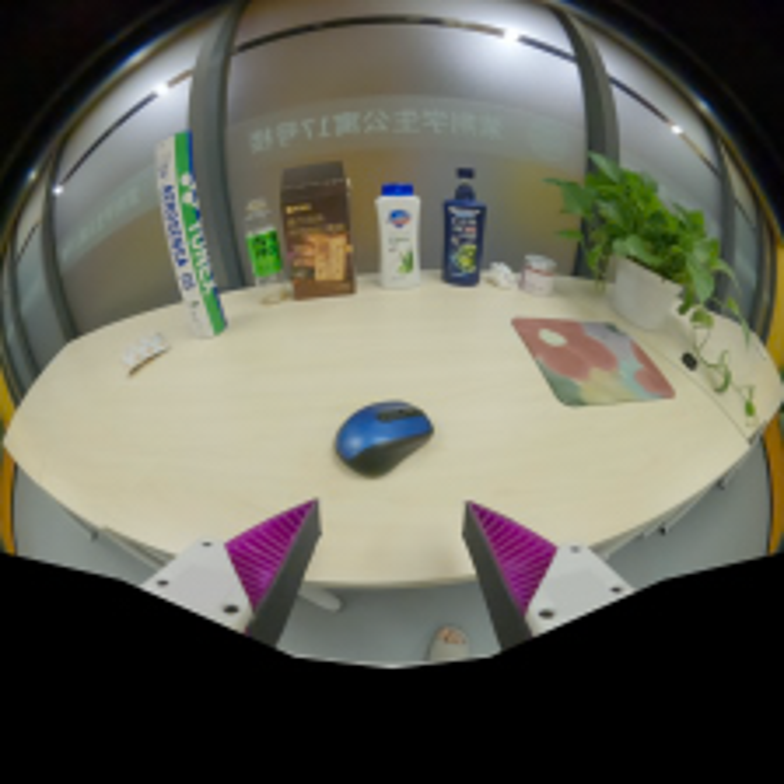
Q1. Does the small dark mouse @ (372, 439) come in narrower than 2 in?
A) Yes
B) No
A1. B)

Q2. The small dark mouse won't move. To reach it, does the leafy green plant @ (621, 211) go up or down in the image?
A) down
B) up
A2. A)

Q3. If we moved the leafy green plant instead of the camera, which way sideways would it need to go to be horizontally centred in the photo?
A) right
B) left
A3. B)

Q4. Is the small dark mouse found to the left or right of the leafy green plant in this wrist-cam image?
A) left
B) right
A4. A)

